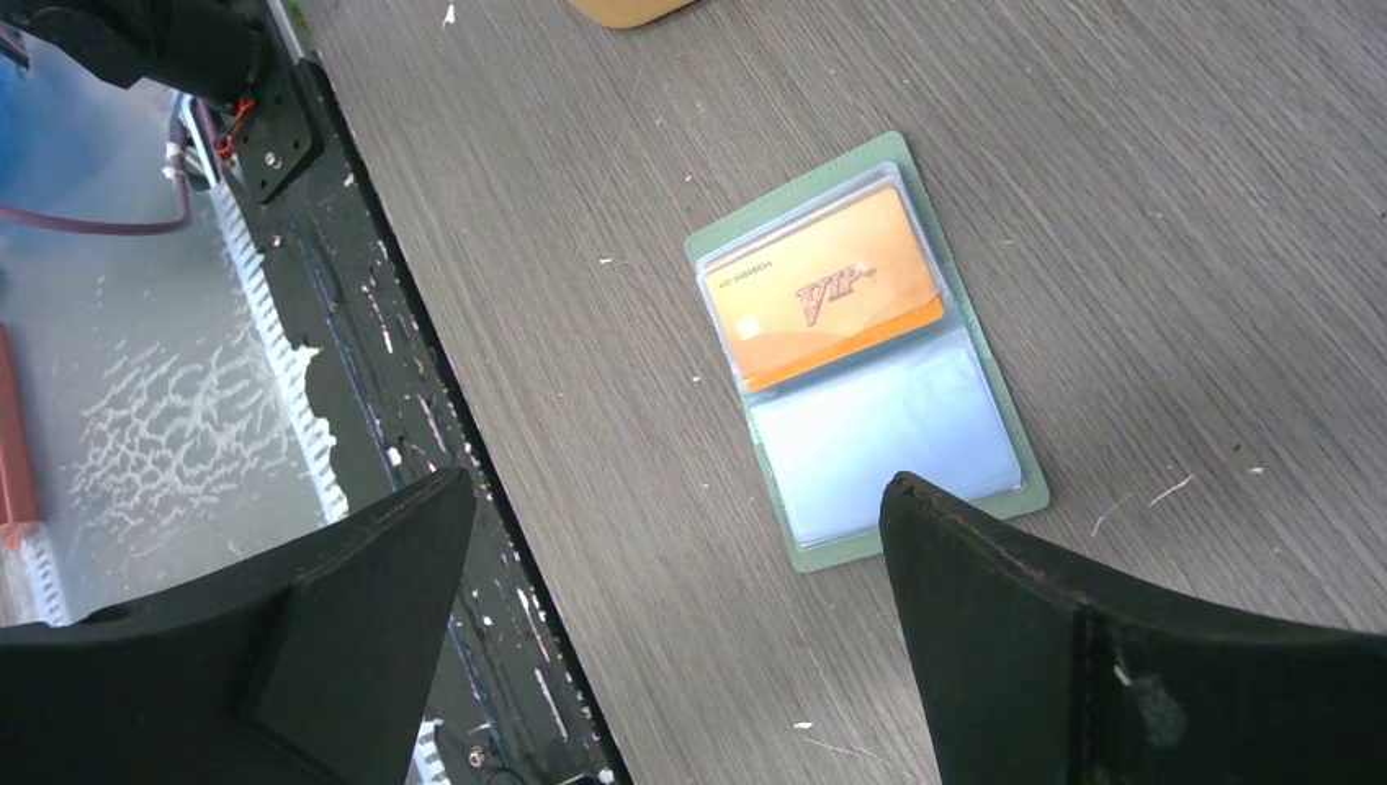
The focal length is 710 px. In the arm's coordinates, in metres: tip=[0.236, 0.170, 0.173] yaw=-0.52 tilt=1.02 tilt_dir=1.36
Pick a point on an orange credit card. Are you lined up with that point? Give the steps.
Orange credit card: pixel (830, 290)
Spot straight below the gripper: (840, 471)
Gap right in the image ~ -0.001 m
Gap up in the image ~ 0.072 m
Image right, in the arm's axes = (cos(yaw), sin(yaw)) = (cos(-0.52), sin(-0.52)) = (0.868, -0.497)
Image up, in the arm's axes = (-sin(yaw), cos(yaw)) = (0.497, 0.868)
Move = gap right * image right + gap up * image up = -0.001 * (0.868, -0.497) + 0.072 * (0.497, 0.868) = (0.035, 0.063) m
Goal = tip + move = (0.236, 0.170) + (0.035, 0.063) = (0.271, 0.233) m
Length of the move = sqrt(0.035**2 + 0.063**2) = 0.072 m
Lined up (within 0.02 m)? 0.072 >= 0.02, so no
